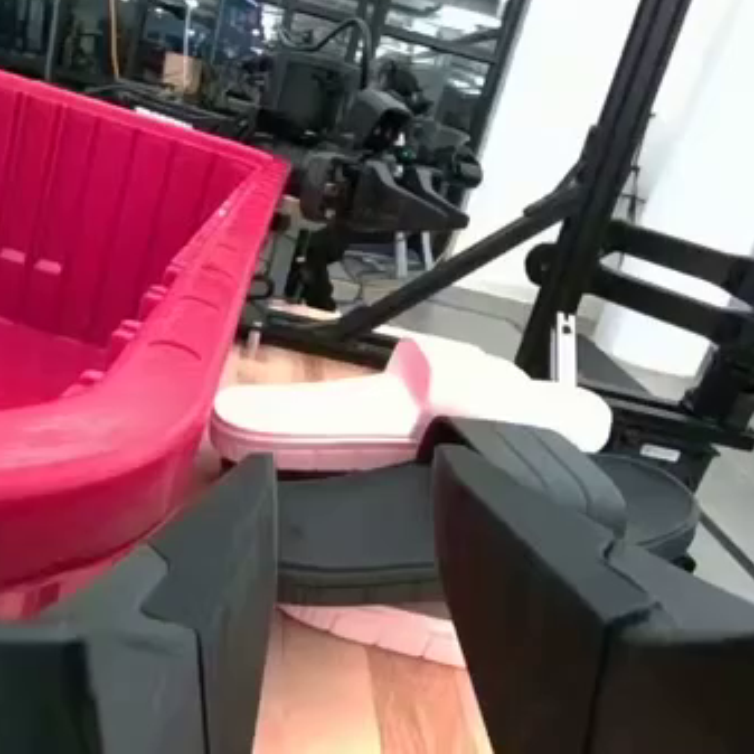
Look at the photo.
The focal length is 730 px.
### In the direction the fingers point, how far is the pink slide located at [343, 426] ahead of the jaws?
Something like 310mm.

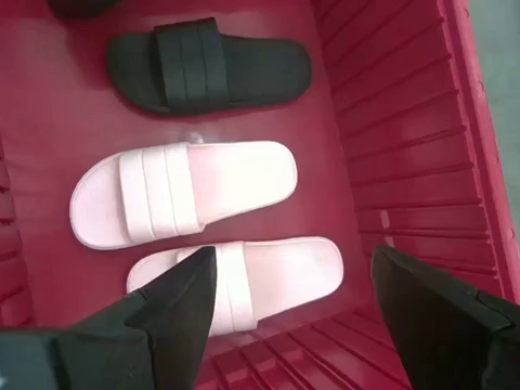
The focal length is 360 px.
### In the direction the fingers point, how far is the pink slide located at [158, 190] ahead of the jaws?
Something like 237mm.

